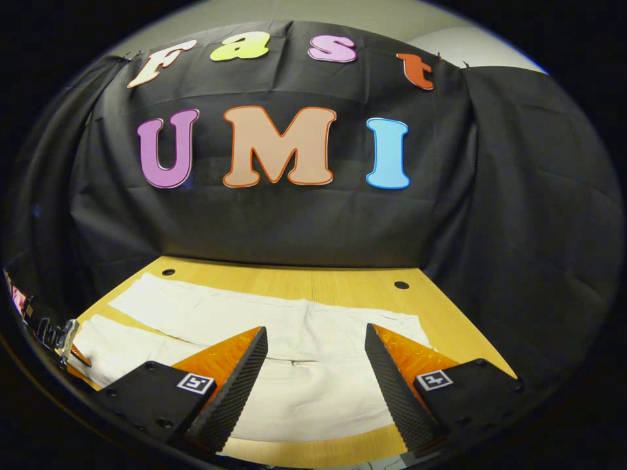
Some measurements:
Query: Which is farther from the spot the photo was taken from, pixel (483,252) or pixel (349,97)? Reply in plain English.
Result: Of the pair pixel (483,252) and pixel (349,97), the one farther out is pixel (483,252).
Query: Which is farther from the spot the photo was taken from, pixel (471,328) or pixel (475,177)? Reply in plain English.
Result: Of the pair pixel (471,328) and pixel (475,177), the one farther out is pixel (475,177).
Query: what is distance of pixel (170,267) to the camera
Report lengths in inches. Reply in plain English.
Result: Along the camera's viewing axis, pixel (170,267) is 22in out.
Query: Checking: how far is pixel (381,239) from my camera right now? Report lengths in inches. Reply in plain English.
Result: Pixel (381,239) lies at roughly 25in from the camera.
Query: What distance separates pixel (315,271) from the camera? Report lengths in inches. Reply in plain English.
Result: Pixel (315,271) appears at a camera distance of 26in.
